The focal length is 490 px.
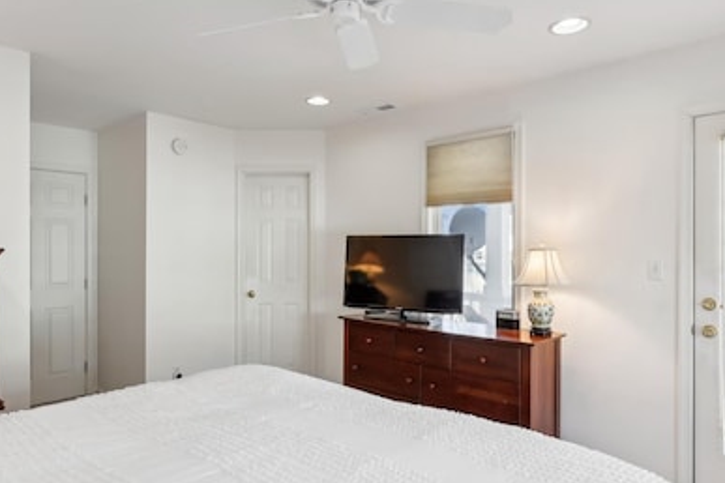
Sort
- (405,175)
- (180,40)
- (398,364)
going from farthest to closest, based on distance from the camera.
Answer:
(405,175) > (398,364) > (180,40)

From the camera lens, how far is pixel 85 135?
178 inches

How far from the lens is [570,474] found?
1262 millimetres

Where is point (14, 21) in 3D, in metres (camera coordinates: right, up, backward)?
(-1.69, 1.06, -2.37)

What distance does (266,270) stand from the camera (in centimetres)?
458

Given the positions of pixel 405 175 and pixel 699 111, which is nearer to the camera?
pixel 699 111

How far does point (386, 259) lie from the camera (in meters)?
3.66

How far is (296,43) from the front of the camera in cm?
264

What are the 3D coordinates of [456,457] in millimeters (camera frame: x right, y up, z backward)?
(264, -613, -1368)

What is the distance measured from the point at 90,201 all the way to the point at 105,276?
2.40ft

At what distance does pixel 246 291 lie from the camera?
4547mm

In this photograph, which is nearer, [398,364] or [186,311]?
[398,364]

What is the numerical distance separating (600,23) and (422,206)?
1770 millimetres

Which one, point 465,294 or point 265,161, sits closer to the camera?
point 465,294

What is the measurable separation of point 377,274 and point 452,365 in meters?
0.95

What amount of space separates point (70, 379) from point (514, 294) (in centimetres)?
391

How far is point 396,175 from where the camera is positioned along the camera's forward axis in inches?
159

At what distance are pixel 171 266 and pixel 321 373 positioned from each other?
5.37 feet

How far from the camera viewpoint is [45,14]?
7.53ft

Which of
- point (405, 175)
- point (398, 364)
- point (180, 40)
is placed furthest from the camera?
point (405, 175)

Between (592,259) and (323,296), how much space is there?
7.70 ft

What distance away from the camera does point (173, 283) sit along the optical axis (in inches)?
161

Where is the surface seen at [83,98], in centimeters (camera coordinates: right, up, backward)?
(-204, 104, -356)
